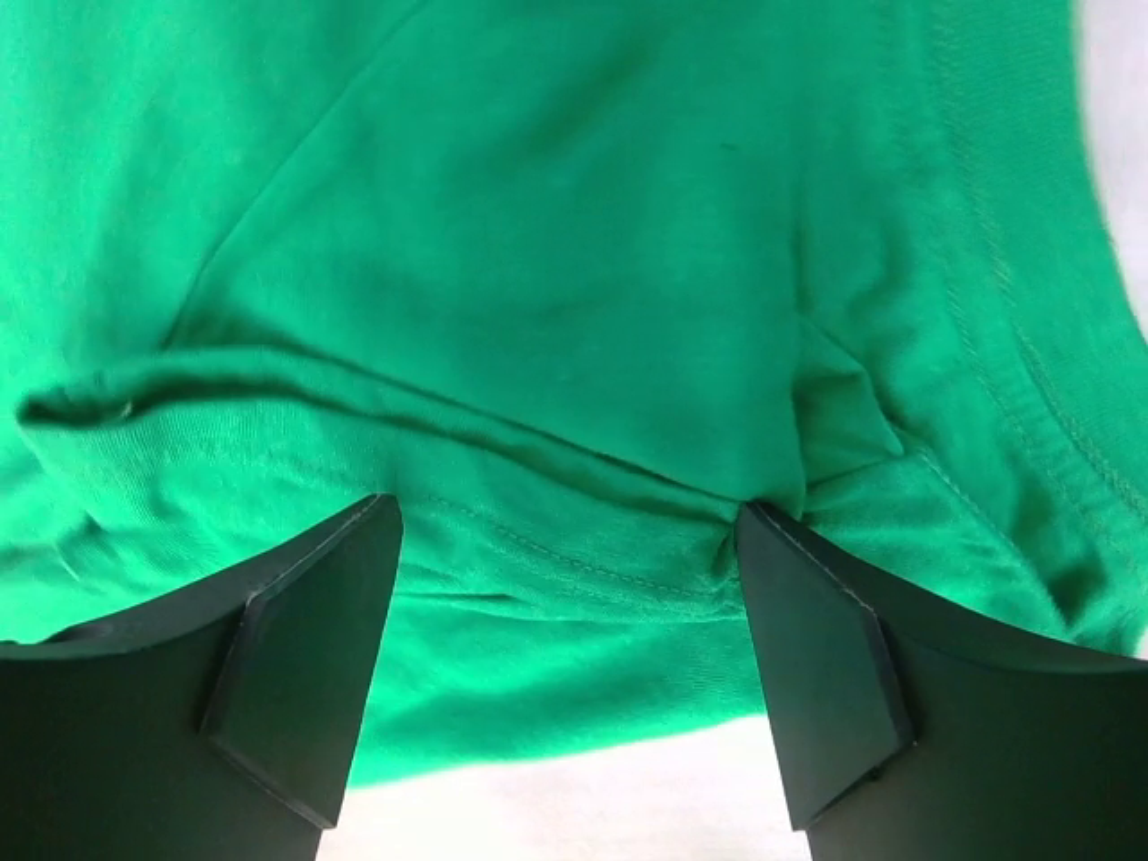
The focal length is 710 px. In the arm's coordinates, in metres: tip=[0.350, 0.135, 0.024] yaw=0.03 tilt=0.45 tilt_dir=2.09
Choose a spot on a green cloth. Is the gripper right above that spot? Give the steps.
Green cloth: pixel (583, 277)
Where the gripper would land: (566, 506)
Offset right in the image: about 0.002 m
Offset up in the image: about 0.049 m
Image right, in the arm's axes = (cos(yaw), sin(yaw)) = (cos(0.03), sin(0.03)) = (1.000, 0.030)
Image up, in the arm's axes = (-sin(yaw), cos(yaw)) = (-0.030, 1.000)
Move = offset right * image right + offset up * image up = 0.002 * (1.000, 0.030) + 0.049 * (-0.030, 1.000) = (0.001, 0.049) m
New position = tip + move = (0.350, 0.135) + (0.001, 0.049) = (0.351, 0.184) m
Distance to move = sqrt(0.001^2 + 0.049^2) = 0.049 m
Lined up (within 0.02 m)? 0.049 >= 0.02, so no
